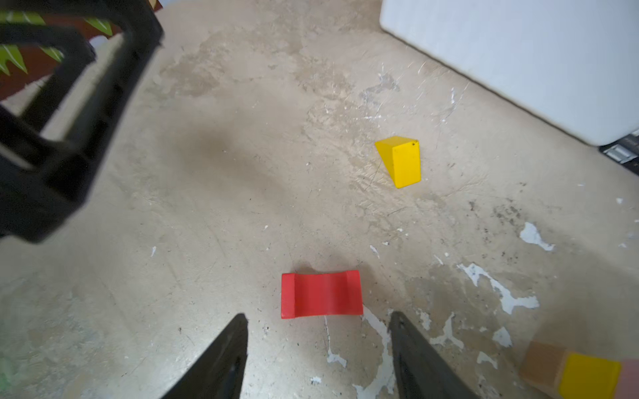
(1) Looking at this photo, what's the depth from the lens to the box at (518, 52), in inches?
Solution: That's 9.4 inches.
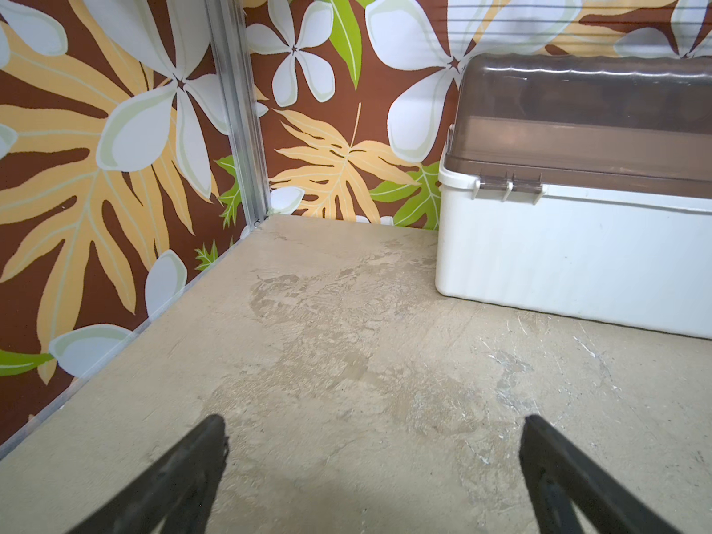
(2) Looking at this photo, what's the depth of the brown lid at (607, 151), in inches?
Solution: That's 8.9 inches.
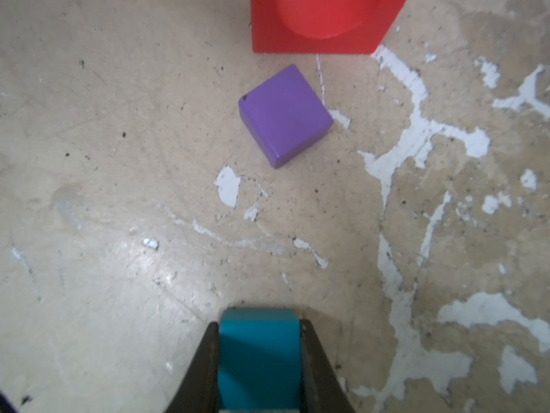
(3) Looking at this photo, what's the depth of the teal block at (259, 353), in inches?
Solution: That's 3.3 inches.
